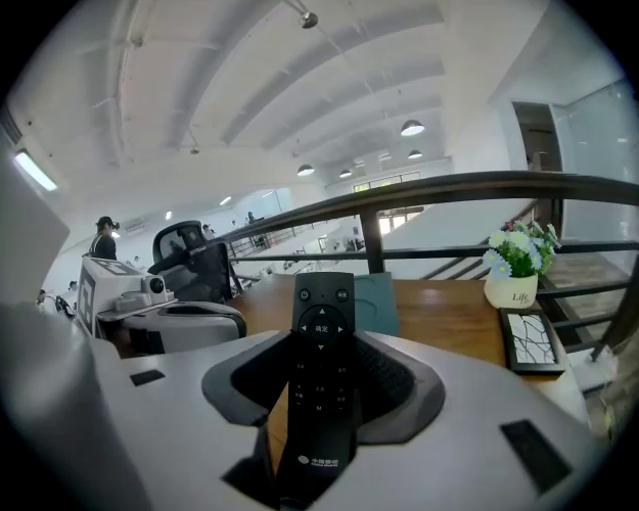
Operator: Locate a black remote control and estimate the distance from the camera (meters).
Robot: (322,328), 0.10 m
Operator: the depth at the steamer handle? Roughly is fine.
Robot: I'd need a view that shows the steamer handle, and this one doesn't.
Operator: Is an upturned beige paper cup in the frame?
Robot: No.
